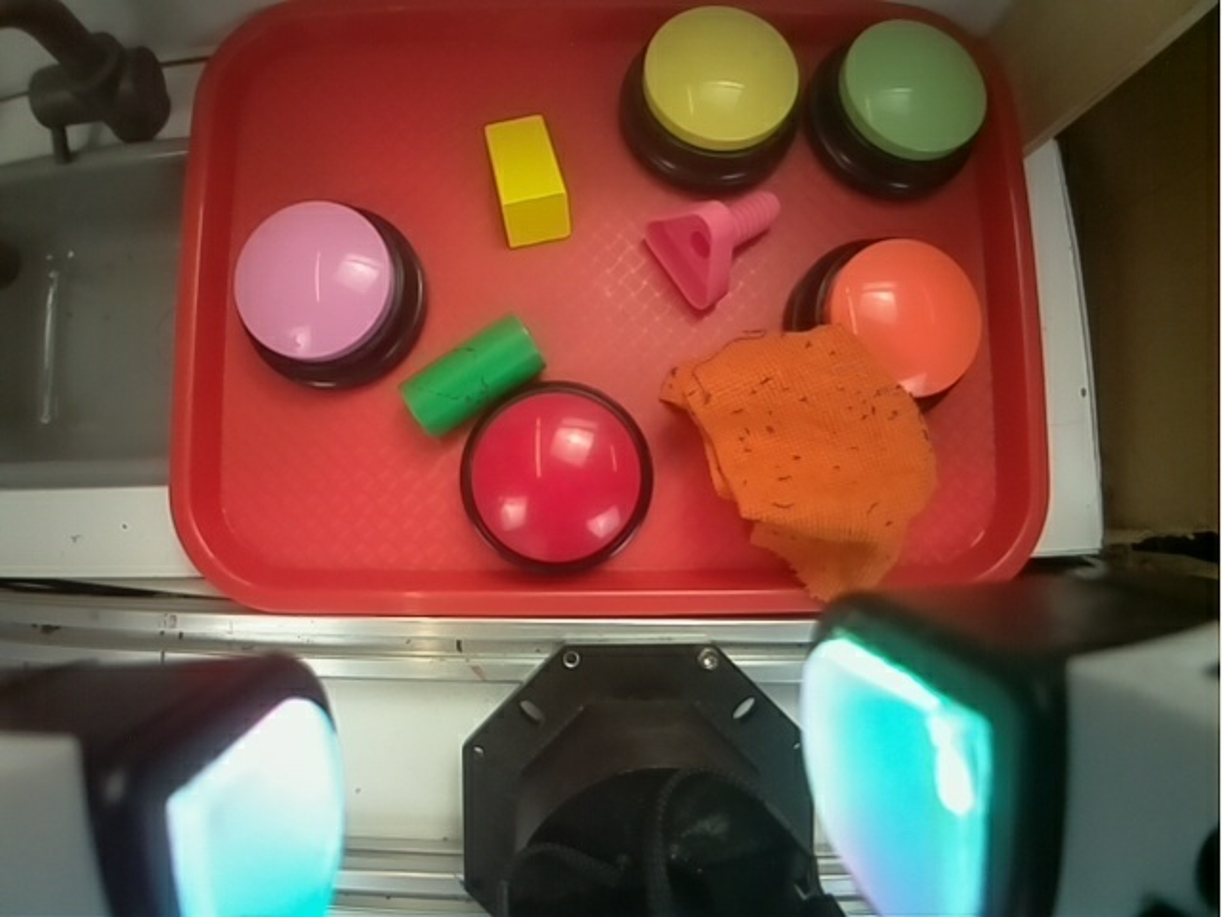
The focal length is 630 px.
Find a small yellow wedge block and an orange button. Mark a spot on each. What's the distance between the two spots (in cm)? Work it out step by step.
Small yellow wedge block: at (526, 178), depth ~ 28.7 cm
Orange button: at (900, 318), depth ~ 27.3 cm
Offset in the image plane ~ 17.9 cm
Depth offset = 28.7 - 27.3 = 1.4 cm
Distance = sqrt(offset in the image plane**2 + depth offset**2) = sqrt(17.9**2 + 1.4**2) = 18.0 cm
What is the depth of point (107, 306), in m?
0.322
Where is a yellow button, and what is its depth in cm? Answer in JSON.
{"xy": [718, 86], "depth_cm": 27.4}
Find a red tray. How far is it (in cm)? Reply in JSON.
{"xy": [325, 518], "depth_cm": 30.3}
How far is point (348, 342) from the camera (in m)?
0.279
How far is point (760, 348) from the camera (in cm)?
25.9
